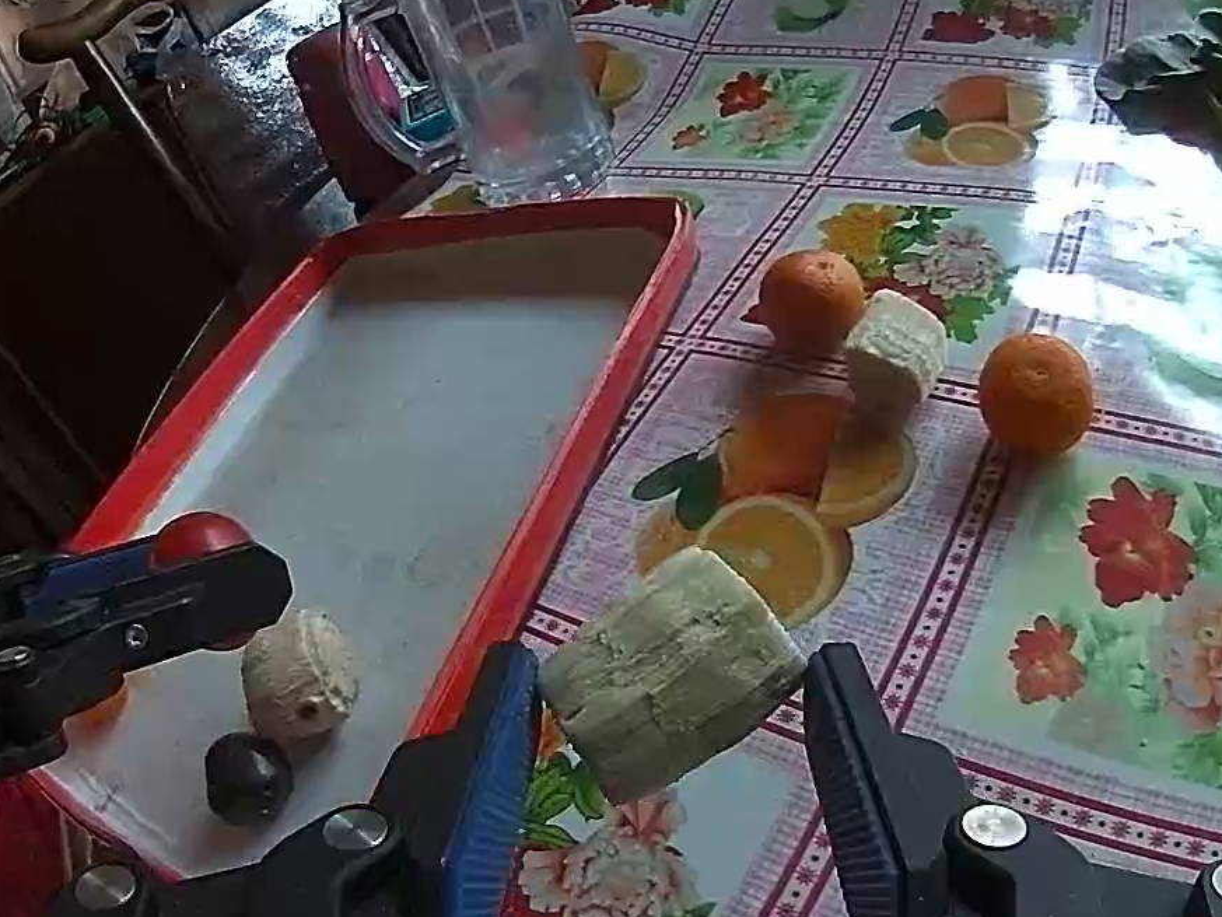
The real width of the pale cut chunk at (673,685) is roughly 34 mm.
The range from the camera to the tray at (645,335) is 299 mm.
